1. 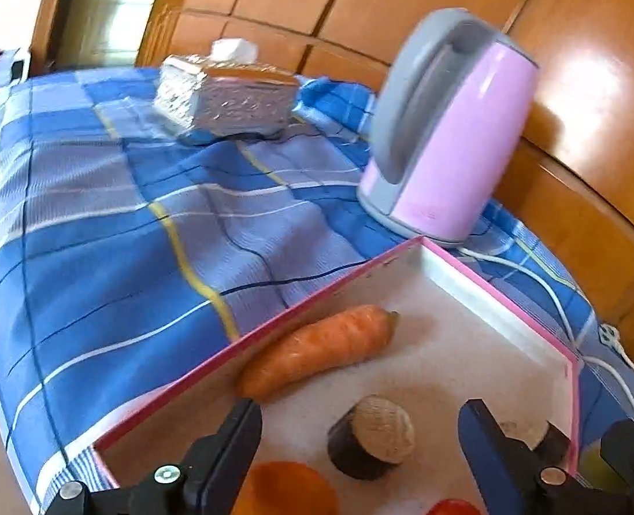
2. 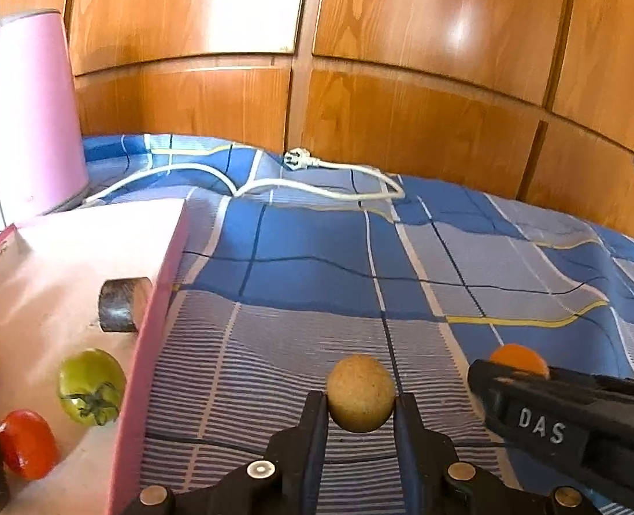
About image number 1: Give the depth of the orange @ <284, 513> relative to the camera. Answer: 9.5 centimeters
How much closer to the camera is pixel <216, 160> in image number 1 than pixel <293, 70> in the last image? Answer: 8.7 centimeters
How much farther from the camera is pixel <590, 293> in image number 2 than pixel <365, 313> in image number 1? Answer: 5.7 centimeters
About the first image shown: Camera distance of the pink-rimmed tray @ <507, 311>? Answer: 27.5 centimeters
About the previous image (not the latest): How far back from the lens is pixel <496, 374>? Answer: 23.3 centimeters
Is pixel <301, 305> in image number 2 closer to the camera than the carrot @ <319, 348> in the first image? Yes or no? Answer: no
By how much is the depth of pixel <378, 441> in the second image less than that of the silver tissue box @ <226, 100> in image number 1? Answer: 25.5 centimeters
